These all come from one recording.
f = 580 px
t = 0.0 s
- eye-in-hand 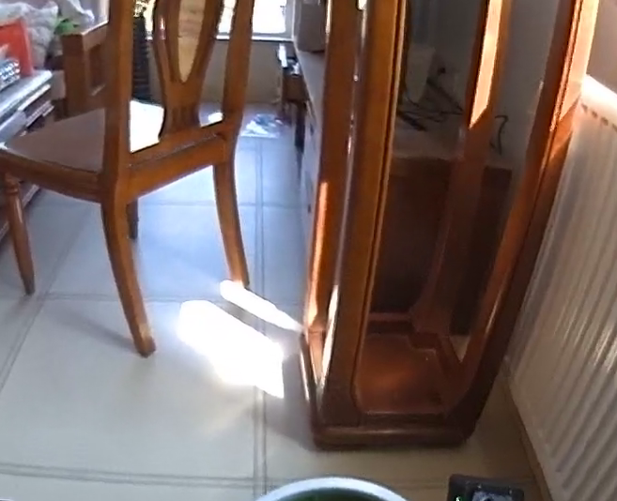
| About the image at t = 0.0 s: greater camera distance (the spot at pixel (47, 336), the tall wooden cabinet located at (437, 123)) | the tall wooden cabinet located at (437, 123) |
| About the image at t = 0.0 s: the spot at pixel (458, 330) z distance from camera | 1.41 m |
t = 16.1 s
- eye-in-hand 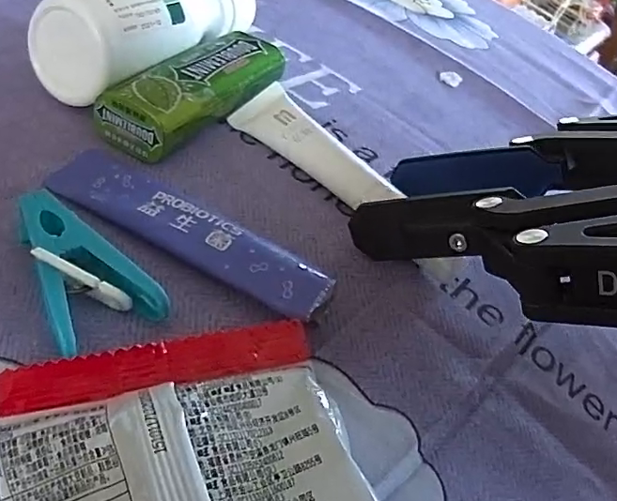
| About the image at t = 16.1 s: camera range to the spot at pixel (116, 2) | 0.18 m |
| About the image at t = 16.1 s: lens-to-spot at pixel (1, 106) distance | 0.19 m |
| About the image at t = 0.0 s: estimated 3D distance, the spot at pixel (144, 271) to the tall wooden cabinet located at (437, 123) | 0.89 m |
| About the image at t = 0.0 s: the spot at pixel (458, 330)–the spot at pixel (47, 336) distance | 1.01 m |
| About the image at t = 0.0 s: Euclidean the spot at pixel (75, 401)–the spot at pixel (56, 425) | 0.07 m |
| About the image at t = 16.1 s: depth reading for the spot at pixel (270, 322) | 0.15 m |
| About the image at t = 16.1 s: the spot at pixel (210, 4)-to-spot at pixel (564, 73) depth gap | 0.15 m |
